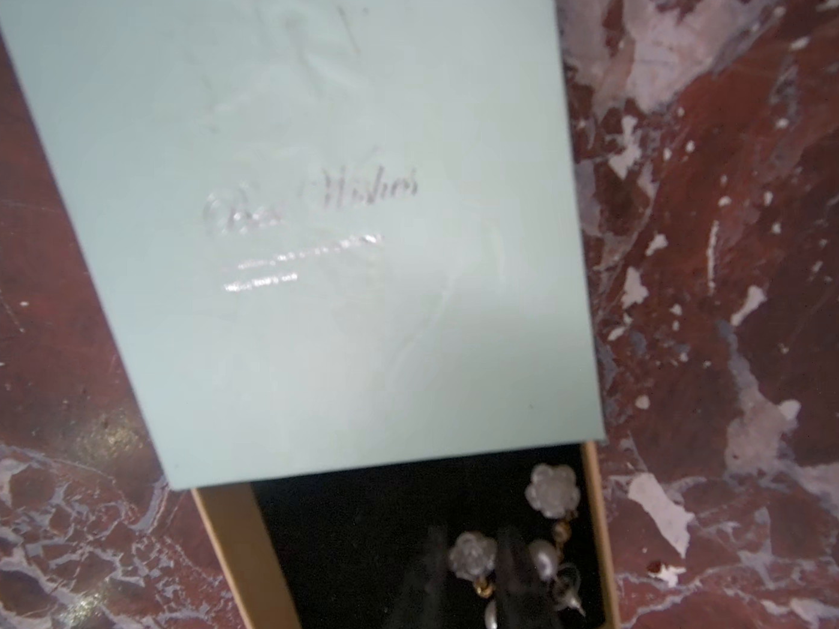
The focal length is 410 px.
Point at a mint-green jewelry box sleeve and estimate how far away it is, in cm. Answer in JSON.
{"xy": [303, 128], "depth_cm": 6.8}
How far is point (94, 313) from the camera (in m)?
0.12
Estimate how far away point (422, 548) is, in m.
0.09
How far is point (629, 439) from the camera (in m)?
0.11
